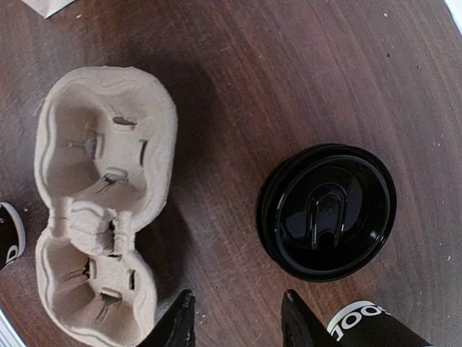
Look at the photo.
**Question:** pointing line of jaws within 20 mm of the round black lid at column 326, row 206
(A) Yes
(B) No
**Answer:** (B) No

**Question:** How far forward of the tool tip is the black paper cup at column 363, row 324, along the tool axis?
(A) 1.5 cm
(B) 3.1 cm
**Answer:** (B) 3.1 cm

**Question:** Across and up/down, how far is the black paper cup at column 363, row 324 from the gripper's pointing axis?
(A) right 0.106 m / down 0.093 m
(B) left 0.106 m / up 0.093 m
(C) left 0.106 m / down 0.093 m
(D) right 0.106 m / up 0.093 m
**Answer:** (A) right 0.106 m / down 0.093 m

